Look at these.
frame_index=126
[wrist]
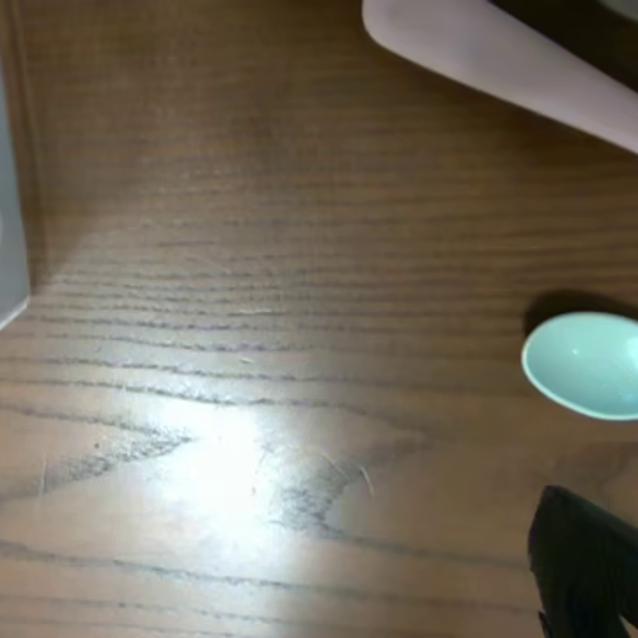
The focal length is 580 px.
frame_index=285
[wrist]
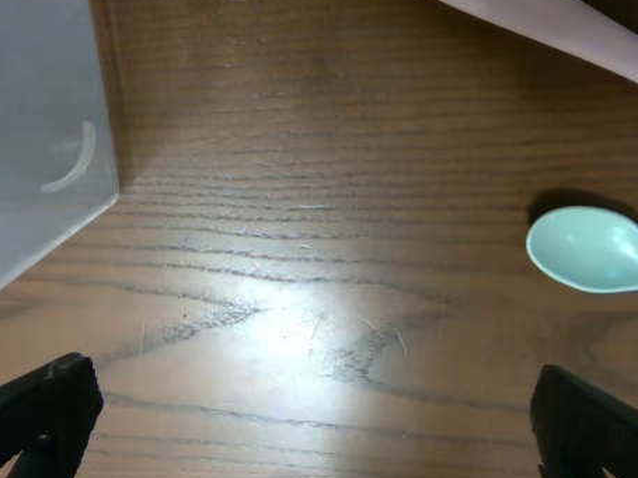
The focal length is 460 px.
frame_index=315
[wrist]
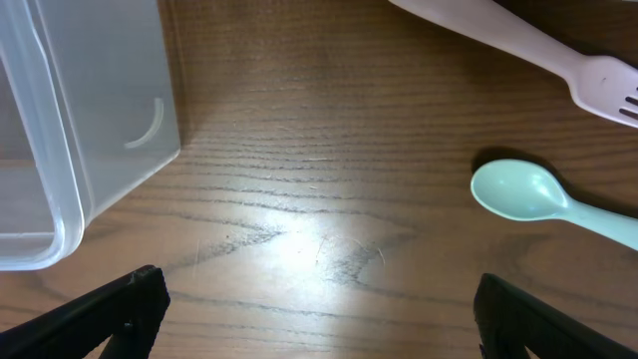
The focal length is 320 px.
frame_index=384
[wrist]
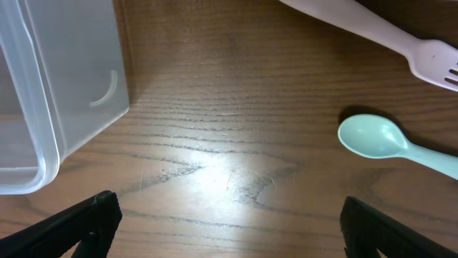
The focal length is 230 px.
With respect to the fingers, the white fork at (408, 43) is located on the right.
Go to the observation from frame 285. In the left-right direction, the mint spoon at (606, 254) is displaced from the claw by 4.6 inches to the right.
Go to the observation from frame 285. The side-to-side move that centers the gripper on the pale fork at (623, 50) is 4.2 inches to the right.
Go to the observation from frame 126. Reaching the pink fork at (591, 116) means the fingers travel 3.8 inches to the right, 2.2 inches up and 3.9 inches forward.
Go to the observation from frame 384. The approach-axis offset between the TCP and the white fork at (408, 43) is 3.7 inches.
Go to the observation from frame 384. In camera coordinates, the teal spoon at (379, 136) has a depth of 6.9 inches.
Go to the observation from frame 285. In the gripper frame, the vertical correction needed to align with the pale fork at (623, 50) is 2.5 inches up.
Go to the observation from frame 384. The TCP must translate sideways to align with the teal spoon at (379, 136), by 4.6 inches to the right.
